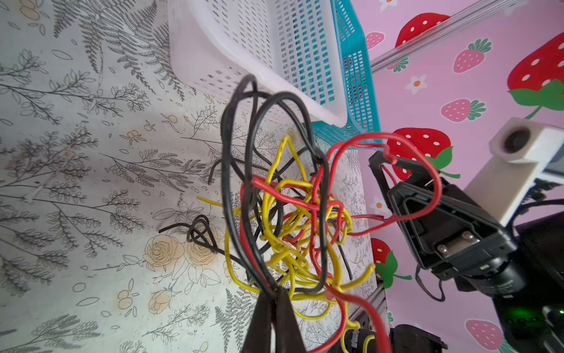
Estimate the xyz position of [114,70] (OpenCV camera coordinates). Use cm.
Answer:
(-13.9, -9.4, 17.2)

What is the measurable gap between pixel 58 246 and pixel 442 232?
29.7 cm

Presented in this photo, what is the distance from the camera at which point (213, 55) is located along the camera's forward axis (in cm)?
15.6

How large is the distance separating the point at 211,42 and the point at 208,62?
1.76 inches

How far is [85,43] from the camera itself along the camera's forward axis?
0.160 metres

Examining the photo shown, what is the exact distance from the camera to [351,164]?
2.033 ft

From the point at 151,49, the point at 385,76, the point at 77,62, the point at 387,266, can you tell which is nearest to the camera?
the point at 77,62

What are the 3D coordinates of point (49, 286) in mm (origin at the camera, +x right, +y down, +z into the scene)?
(-144, 60, 126)

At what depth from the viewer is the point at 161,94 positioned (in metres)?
0.200

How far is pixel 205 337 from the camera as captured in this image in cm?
19.6

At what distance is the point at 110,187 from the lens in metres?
0.158

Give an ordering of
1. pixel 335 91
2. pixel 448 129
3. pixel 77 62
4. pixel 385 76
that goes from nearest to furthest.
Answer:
pixel 77 62
pixel 335 91
pixel 448 129
pixel 385 76

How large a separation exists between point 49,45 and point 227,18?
213mm

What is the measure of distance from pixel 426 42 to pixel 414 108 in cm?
19.8

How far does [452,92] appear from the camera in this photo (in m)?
0.599

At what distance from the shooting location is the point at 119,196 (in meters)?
0.161

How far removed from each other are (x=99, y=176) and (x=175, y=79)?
0.394 ft

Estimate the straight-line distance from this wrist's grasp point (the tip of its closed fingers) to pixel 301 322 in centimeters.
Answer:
26.7

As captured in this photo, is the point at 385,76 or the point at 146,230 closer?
the point at 146,230

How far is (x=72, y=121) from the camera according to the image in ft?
0.482

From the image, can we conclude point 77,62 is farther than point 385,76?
No

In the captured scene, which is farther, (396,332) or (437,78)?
(437,78)

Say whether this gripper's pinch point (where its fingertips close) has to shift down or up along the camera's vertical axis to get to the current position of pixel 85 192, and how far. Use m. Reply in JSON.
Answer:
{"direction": "up", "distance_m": 0.047}

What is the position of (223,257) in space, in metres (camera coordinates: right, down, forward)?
(-0.058, 0.076, 0.224)

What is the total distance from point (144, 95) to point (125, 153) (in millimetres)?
57

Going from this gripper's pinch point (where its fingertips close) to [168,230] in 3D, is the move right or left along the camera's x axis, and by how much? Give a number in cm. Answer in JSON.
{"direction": "left", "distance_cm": 9.8}

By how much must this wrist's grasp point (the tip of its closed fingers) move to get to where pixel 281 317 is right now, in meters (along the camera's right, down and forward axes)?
(0.004, -0.005, -0.021)
